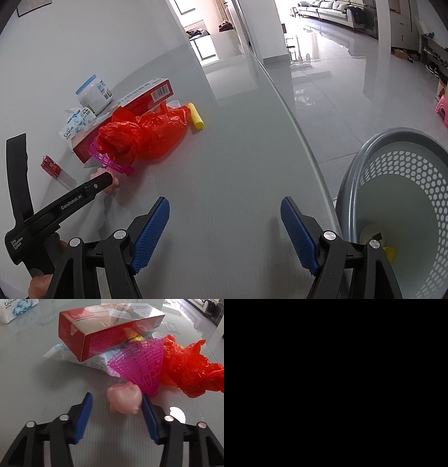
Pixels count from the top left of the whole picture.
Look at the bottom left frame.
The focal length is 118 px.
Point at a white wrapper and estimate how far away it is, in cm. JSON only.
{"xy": [95, 361], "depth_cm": 14.1}
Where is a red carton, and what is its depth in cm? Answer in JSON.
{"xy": [105, 329], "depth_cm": 10.9}
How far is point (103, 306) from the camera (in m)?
0.144
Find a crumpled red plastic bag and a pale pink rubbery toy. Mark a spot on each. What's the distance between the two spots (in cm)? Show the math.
Crumpled red plastic bag: at (193, 367), depth: about 10.1 cm
Pale pink rubbery toy: at (125, 397), depth: about 10.6 cm
Offset across the image: about 7.5 cm
Depth offset = 10.6 - 10.1 = 0.5 cm
Straight-line distance = sqrt(offset across the image^2 + depth offset^2) = sqrt(7.5^2 + 0.5^2) = 7.5 cm
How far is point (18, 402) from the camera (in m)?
0.118
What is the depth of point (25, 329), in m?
0.229
